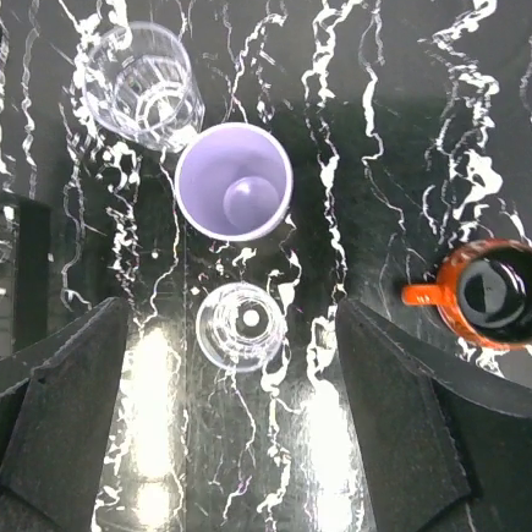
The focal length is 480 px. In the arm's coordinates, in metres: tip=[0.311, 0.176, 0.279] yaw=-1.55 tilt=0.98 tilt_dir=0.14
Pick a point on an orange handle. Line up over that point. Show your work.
Orange handle: at (417, 295)
Going straight down, the gripper lands at: (289, 301)
Gap right in the picture ~ 0.096 m
Gap up in the picture ~ 0.005 m
Picture right, in the arm's axes = (cos(yaw), sin(yaw)) = (cos(-1.55), sin(-1.55)) = (0.021, -1.000)
Picture up, in the arm's axes = (-sin(yaw), cos(yaw)) = (1.000, 0.021)
Move = gap right * picture right + gap up * picture up = 0.096 * (0.021, -1.000) + 0.005 * (1.000, 0.021) = (0.007, -0.096) m
Target = tip + move = (0.311, 0.176) + (0.007, -0.096) = (0.318, 0.080) m
Distance to move = sqrt(0.007**2 + (-0.096)**2) = 0.096 m
Lined up already (within 0.02 m)? 0.096 >= 0.02, so no
